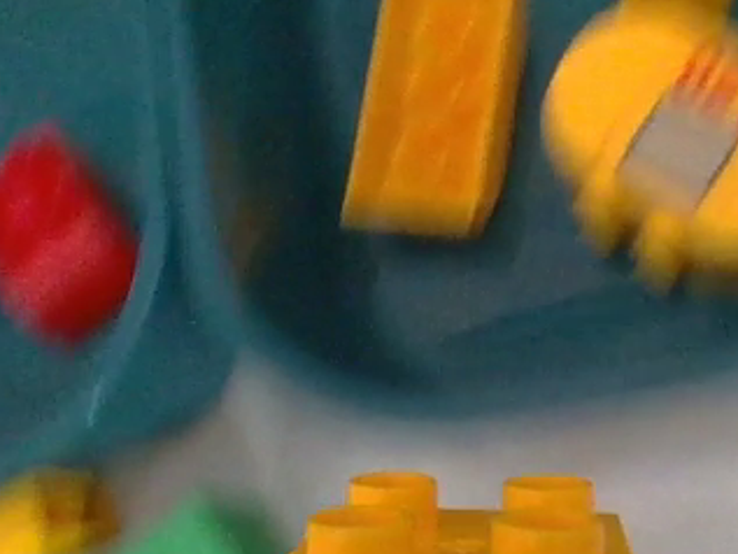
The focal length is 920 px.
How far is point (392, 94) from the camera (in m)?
0.216
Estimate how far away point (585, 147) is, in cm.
19.1
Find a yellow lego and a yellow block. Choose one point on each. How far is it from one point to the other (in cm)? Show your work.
Yellow lego: pixel (45, 520), depth ≈ 21.1 cm
Yellow block: pixel (450, 38), depth ≈ 21.5 cm
Offset in the image plane ≈ 14.7 cm
Depth offset = 21.5 − 21.1 = 0.4 cm
Total distance = √(offset in the image plane² + depth offset²) = √(14.7² + 0.4²) = 14.7 cm
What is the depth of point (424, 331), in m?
0.224
